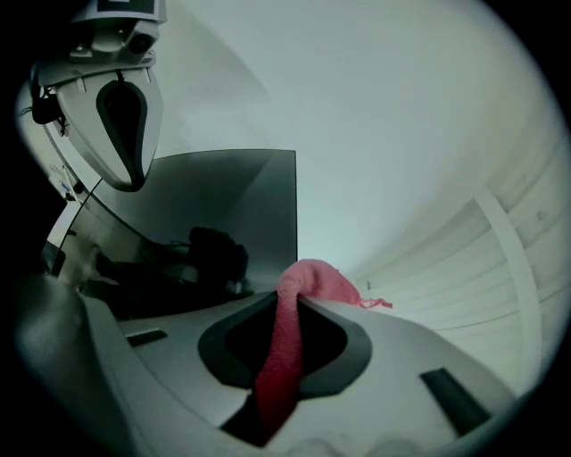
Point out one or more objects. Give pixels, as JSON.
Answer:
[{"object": "pink cloth", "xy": [309, 278]}]

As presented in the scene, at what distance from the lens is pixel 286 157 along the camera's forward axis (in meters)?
0.259

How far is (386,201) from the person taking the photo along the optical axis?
523 millimetres

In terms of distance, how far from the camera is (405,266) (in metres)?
1.046

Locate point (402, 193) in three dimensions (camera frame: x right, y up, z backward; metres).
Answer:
(0.511, 0.146, -0.470)

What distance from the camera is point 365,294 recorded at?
1.624 metres

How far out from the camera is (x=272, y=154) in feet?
0.847

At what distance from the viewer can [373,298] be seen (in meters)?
1.444

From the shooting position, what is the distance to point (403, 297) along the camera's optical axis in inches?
38.77

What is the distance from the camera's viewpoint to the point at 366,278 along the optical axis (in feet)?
5.444
